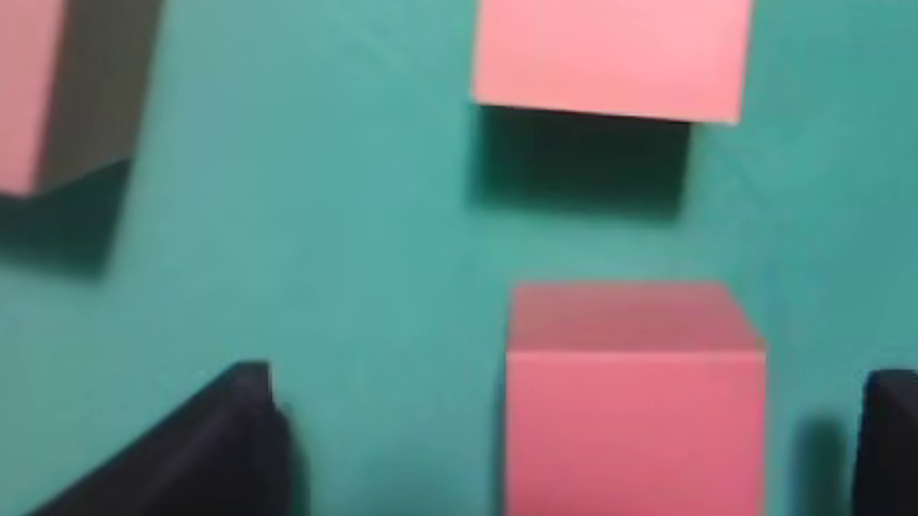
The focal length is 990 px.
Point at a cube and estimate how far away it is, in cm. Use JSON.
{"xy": [636, 378], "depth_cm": 11.2}
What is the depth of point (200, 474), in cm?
9.3
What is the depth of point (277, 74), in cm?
13.8
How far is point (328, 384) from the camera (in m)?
0.143
